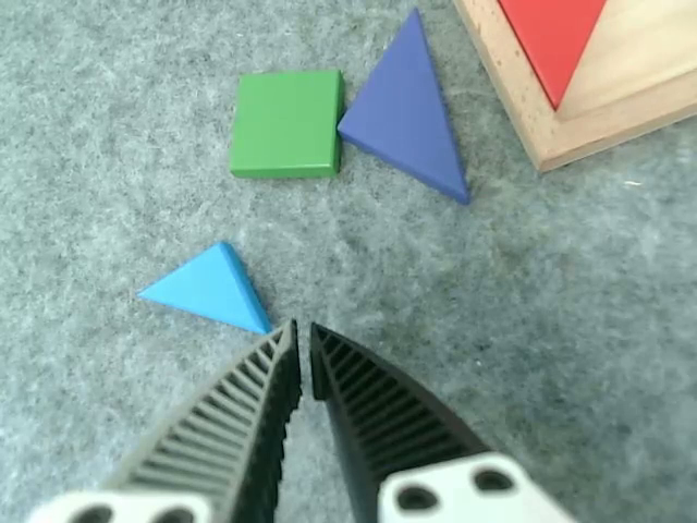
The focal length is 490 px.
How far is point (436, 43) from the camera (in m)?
0.177
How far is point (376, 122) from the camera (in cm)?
16.7
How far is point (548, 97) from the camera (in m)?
0.156
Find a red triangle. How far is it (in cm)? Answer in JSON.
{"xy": [549, 38], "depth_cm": 15.9}
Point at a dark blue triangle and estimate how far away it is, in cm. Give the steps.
Position in the image: (407, 109)
Edges: (340, 135), (445, 105)
Apparent size = sqrt((445 - 340)^2 + (135 - 105)^2) = 109 px
True size ≈ 3.6 cm
Distance = focal length * true size / apparent size = 490 * 3.6 / 109 = 16.2 cm
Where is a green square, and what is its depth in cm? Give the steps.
Position in the image: (286, 122)
Edges: (286, 72), (286, 177)
Apparent size = 177 - 72 = 105 px
True size ≈ 3.9 cm
Distance = focal length * true size / apparent size = 490 * 3.9 / 105 = 18.2 cm
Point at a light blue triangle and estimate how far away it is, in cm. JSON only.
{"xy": [206, 289], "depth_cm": 16.8}
